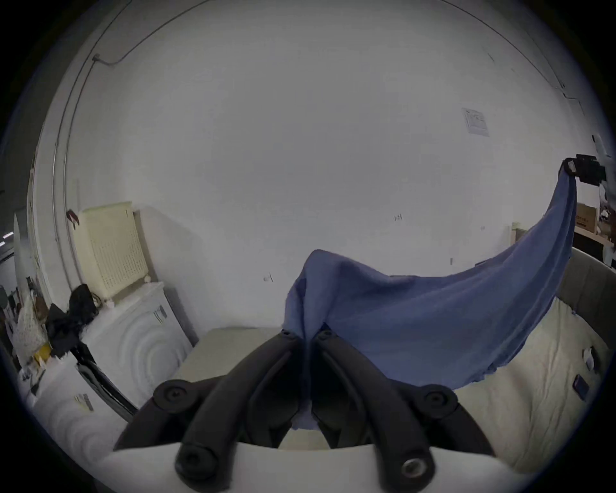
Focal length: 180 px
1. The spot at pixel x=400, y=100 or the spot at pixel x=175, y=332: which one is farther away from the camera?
the spot at pixel x=175, y=332
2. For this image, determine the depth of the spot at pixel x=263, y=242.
80.7 cm
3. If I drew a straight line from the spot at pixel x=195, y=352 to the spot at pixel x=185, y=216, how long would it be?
68.3 cm
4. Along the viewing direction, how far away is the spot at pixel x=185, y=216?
78.3 cm
